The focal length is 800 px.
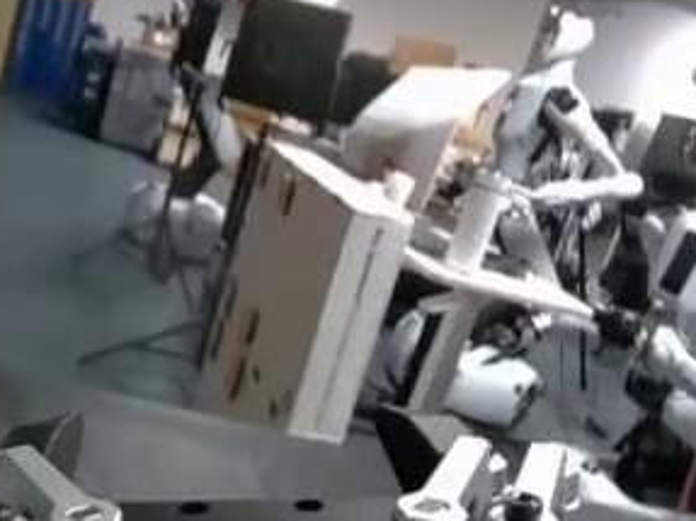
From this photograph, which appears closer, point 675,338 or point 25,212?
point 675,338

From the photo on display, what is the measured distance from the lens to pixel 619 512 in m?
0.777

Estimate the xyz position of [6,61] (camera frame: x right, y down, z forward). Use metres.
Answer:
(-3.191, -1.865, 6.988)

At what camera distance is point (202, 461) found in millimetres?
580

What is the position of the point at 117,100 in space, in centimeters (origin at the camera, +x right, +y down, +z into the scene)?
(-189.9, -132.0, 633.3)

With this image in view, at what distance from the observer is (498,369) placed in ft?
10.318

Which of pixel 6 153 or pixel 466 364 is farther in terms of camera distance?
pixel 6 153

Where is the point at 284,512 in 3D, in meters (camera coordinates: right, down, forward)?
(-0.015, 0.057, 0.182)

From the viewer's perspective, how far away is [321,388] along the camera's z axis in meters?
1.450

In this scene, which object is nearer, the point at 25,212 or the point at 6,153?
the point at 25,212

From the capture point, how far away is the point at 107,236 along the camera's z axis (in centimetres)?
387.5

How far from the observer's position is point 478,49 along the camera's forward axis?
763.0cm

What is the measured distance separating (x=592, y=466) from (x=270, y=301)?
116.8 centimetres

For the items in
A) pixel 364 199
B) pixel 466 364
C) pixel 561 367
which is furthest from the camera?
pixel 561 367

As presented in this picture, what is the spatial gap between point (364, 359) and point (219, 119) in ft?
8.403

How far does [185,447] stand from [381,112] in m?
2.685

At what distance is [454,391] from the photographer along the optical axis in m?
3.051

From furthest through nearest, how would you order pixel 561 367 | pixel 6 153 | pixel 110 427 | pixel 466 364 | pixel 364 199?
1. pixel 6 153
2. pixel 561 367
3. pixel 466 364
4. pixel 364 199
5. pixel 110 427

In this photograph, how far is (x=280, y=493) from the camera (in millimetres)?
582

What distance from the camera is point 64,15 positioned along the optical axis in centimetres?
692.8

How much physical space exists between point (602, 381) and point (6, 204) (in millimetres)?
3115

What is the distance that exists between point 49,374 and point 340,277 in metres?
1.313

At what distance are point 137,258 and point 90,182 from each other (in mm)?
1364
